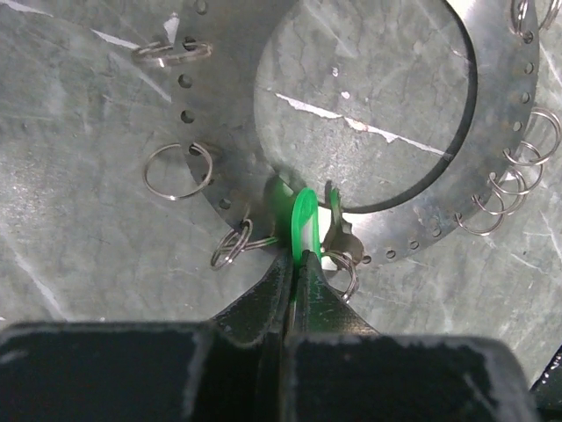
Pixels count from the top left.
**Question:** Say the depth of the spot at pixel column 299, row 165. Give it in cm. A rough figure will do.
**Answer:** Roughly 15 cm from the viewpoint.

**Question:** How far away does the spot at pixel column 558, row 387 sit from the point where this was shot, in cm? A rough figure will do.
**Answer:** The camera is 24 cm from the spot at pixel column 558, row 387.

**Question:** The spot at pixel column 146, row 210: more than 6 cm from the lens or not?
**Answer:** Yes.

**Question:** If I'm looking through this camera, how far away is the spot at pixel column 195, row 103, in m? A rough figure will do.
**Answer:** About 0.13 m from the camera.

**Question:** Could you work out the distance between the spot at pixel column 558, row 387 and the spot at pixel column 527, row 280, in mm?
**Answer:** The distance is about 108 mm.

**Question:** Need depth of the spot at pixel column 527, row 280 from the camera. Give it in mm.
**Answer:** It's about 192 mm away.

